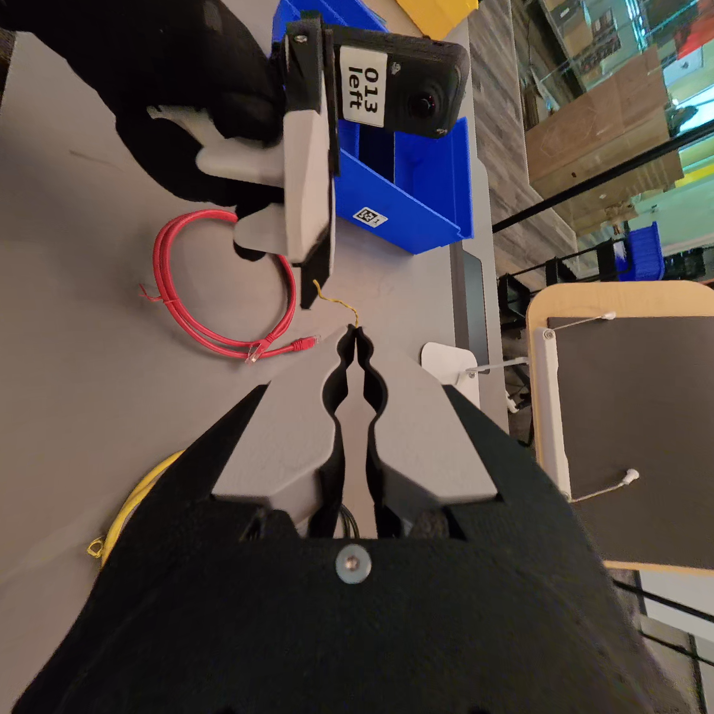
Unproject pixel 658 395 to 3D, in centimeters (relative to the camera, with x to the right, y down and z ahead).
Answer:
(36.5, 4.7, 36.3)

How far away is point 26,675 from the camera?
195 millimetres

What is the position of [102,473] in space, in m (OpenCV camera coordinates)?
(-0.197, 0.090, 0.231)

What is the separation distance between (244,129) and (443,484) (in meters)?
0.165

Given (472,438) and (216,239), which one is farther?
(216,239)

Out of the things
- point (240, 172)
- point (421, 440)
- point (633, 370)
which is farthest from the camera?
point (633, 370)

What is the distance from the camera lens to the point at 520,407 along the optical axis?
1.877 meters

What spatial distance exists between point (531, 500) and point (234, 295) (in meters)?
0.315

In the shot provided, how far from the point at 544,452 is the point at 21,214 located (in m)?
0.543

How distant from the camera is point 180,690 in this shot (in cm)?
3.8

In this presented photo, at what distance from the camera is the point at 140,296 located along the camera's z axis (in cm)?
26.2

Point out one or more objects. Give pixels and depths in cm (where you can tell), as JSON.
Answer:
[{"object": "dark board", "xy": [637, 425], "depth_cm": 35.9}, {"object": "thin yellow twist tie", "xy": [335, 300]}, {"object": "table", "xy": [77, 347], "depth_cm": 23.2}, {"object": "white stand", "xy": [448, 363], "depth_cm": 53.0}]

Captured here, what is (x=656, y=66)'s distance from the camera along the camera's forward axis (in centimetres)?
224.3

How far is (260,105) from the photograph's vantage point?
5.33 inches

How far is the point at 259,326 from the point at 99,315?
0.132 m

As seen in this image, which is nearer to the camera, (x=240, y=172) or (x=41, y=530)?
(x=240, y=172)

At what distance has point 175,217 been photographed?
28.7 cm

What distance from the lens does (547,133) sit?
2.811m
